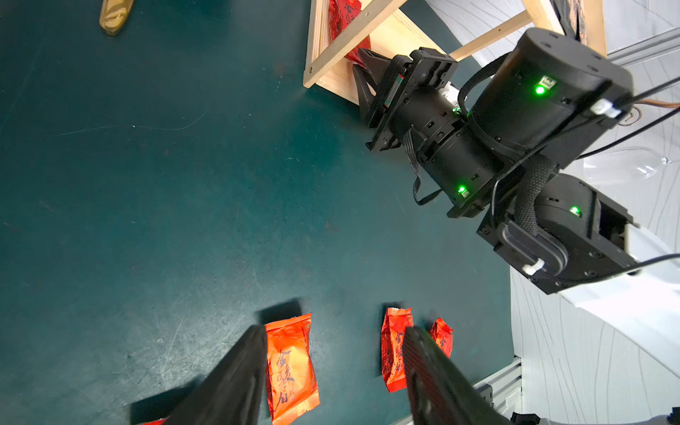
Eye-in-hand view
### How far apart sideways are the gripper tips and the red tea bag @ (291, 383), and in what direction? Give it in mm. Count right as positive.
-45

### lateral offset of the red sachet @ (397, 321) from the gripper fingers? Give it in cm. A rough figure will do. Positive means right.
+9

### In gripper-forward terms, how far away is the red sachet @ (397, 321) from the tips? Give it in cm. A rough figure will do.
18

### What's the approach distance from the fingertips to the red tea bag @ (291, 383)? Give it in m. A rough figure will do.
0.08

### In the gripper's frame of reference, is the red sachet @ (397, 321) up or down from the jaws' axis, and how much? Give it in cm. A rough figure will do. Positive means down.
+21

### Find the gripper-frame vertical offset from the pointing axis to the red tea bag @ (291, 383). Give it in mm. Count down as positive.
+173

